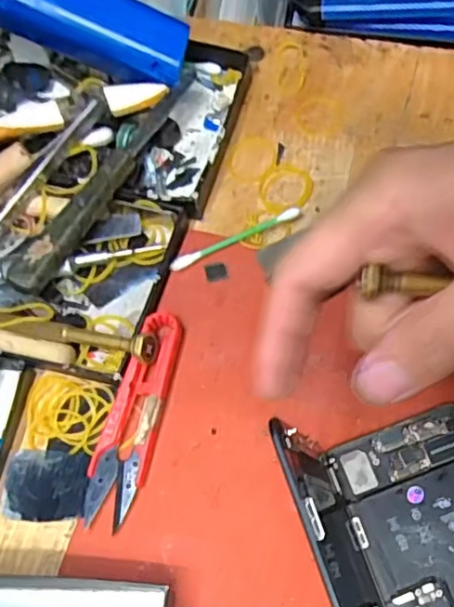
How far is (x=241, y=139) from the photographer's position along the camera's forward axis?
351 millimetres

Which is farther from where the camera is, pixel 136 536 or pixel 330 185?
pixel 330 185

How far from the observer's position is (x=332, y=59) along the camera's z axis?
37.2 centimetres

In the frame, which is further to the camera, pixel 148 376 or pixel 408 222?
pixel 148 376

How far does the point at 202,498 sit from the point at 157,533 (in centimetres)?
2.4

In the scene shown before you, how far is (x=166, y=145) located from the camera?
352 mm

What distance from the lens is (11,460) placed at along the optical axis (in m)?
0.28

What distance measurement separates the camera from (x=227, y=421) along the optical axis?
0.27 meters

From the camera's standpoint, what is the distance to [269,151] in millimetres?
347

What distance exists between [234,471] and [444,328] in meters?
0.13

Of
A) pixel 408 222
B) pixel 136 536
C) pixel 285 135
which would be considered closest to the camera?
pixel 408 222

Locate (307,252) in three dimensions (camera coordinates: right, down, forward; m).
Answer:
(0.027, -0.016, 0.193)

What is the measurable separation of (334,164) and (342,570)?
0.22m

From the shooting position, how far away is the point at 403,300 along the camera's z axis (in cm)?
19.9

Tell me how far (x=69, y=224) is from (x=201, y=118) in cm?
10.3

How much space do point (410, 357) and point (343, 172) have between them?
18.1 centimetres

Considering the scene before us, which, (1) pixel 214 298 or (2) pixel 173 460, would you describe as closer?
(2) pixel 173 460

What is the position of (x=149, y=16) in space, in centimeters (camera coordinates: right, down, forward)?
(-3.5, -14.1, 34.6)

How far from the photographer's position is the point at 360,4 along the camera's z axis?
36.9cm

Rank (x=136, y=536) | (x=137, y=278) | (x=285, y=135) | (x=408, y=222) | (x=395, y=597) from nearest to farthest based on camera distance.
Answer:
(x=408, y=222) < (x=395, y=597) < (x=136, y=536) < (x=137, y=278) < (x=285, y=135)

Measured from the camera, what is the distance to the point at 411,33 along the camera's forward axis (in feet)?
1.24

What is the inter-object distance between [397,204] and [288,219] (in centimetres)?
14.3

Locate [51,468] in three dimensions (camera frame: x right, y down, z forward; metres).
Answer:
(-0.080, 0.078, 0.276)
